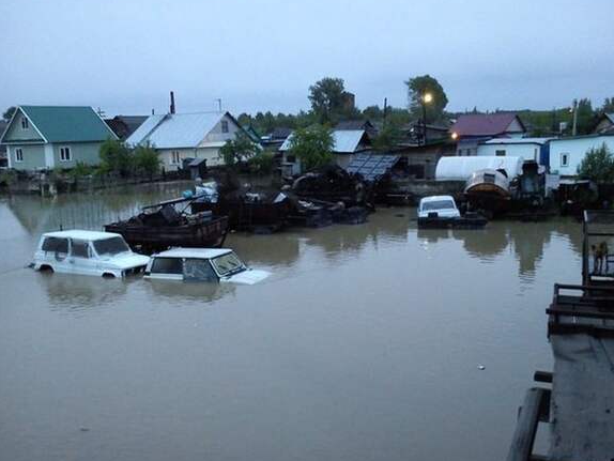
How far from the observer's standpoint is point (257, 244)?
22.6 m

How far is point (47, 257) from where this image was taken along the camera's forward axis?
18309 mm

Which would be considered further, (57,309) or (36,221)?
(36,221)

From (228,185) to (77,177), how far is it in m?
20.1

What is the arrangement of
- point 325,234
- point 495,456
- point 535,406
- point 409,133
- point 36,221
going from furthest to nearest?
point 409,133
point 36,221
point 325,234
point 495,456
point 535,406

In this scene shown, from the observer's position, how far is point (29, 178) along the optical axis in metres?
43.4

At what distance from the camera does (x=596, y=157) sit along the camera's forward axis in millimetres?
28227

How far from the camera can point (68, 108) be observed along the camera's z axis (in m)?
51.1

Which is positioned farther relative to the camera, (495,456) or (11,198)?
(11,198)

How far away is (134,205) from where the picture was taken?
3374cm

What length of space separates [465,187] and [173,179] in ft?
76.9

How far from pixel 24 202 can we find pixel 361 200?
20.8 meters

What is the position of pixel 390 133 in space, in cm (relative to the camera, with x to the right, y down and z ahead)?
(601, -697, 4550)

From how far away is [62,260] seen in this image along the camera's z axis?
59.1 ft

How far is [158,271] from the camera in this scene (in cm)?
1675

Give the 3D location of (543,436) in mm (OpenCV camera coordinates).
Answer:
(2944, 2565, 7861)

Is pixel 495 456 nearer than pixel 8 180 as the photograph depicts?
Yes

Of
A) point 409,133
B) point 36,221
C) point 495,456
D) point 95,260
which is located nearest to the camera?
point 495,456

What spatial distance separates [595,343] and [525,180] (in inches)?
974

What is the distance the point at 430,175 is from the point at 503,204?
38.2 ft

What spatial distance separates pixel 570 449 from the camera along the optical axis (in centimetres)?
325

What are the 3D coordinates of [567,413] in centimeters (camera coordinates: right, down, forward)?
(148, 104, 360)

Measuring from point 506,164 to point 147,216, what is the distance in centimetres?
1936
